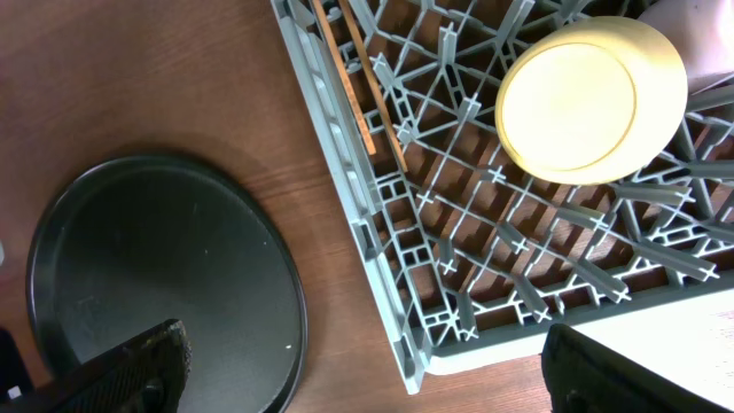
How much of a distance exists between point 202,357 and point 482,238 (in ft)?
1.132

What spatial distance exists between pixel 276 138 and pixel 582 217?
29.9 centimetres

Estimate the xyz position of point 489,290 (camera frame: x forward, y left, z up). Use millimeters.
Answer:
(357, -121, -82)

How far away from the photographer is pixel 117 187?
1.414 feet

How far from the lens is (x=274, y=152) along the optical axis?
392 millimetres

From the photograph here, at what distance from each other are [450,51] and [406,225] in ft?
0.524

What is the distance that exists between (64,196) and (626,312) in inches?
23.39

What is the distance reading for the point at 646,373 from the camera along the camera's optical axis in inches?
2.62

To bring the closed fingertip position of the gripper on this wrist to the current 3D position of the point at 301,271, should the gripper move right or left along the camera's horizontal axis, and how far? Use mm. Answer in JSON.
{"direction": "left", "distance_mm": 67}

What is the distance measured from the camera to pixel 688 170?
304mm

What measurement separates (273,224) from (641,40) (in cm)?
33.9

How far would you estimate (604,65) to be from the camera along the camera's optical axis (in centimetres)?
22.2

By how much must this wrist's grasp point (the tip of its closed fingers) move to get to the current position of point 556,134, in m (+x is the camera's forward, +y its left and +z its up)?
(0.153, -0.130, 0.082)

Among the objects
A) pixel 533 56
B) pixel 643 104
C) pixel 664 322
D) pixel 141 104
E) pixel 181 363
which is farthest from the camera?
pixel 141 104

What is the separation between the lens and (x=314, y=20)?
338 millimetres

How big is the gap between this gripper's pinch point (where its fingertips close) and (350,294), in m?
0.303

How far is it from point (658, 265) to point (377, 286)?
0.250m

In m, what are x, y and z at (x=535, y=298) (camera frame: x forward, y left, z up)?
(0.316, -0.146, -0.080)

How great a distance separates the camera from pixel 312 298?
401 millimetres

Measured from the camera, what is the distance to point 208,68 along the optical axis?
0.398 m

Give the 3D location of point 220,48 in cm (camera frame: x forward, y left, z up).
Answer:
(39.3, 15.2, 16.6)

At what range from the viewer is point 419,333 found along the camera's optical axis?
1.156 ft

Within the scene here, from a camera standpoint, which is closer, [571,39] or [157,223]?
[571,39]

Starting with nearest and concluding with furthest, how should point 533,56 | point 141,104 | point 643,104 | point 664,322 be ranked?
point 643,104 → point 533,56 → point 664,322 → point 141,104

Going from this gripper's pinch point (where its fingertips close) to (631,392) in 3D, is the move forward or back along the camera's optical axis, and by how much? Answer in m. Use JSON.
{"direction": "back", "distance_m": 0.031}

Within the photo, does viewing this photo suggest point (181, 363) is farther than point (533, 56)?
No
